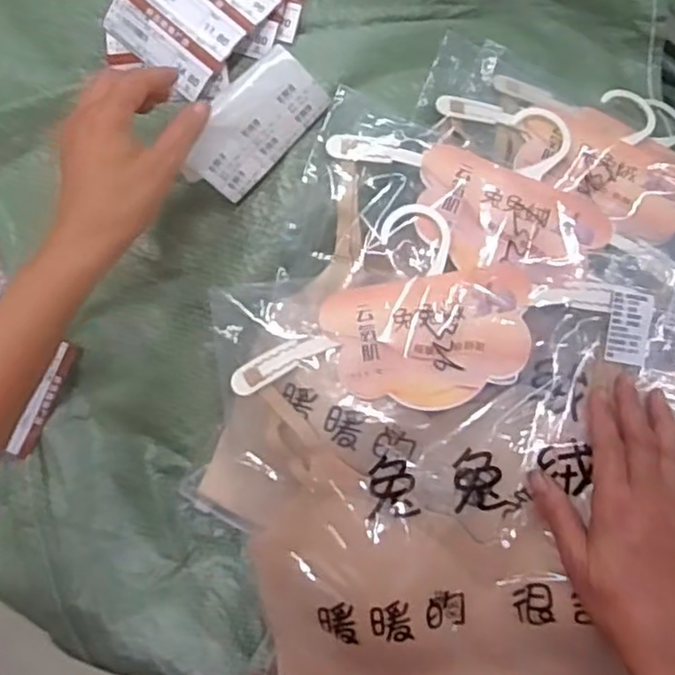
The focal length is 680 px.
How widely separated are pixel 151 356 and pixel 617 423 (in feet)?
1.135

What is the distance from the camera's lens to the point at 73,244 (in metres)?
0.402

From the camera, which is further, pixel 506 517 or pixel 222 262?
pixel 222 262

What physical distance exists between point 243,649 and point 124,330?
254 mm

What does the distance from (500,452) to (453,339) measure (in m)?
0.082

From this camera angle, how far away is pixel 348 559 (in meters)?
0.484

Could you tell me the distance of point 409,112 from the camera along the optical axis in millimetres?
510

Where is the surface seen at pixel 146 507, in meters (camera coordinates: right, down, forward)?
(-0.148, 0.130, 0.563)

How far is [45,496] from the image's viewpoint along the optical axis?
560 mm

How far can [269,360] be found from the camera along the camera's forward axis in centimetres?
48.9

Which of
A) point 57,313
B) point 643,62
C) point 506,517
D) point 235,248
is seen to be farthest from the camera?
point 643,62

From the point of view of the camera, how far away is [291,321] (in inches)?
19.24

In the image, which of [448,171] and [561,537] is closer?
[561,537]

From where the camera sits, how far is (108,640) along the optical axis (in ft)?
1.740

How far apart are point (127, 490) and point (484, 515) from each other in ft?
0.922

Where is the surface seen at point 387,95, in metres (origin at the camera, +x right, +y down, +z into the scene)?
(0.040, -0.191, 0.512)

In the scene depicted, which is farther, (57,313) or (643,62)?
(643,62)

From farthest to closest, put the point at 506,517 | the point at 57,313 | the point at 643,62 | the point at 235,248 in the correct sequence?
the point at 643,62
the point at 235,248
the point at 506,517
the point at 57,313

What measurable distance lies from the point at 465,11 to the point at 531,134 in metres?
0.133

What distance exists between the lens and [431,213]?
475 mm

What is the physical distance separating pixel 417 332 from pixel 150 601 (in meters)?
0.286

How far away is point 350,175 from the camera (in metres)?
0.494

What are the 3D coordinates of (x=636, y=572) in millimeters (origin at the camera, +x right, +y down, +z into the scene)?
(183, 142, 421)
